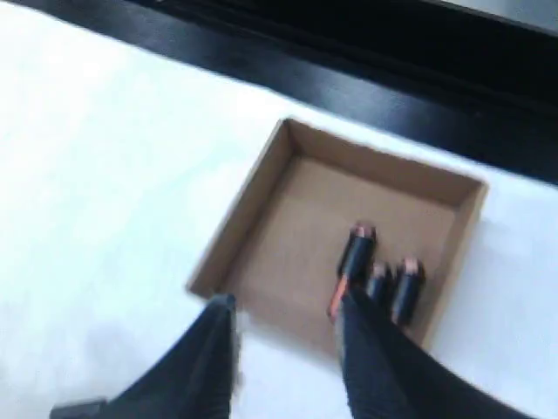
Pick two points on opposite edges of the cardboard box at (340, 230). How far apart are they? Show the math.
True size ≈ 15.5 cm
Opposite edges: (300, 341), (371, 148)
Size in pixels = √((371 − 300)² + (341 − 148)²) = 206 px
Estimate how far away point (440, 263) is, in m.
0.333
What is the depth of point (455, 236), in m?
0.317
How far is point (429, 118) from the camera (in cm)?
39.2
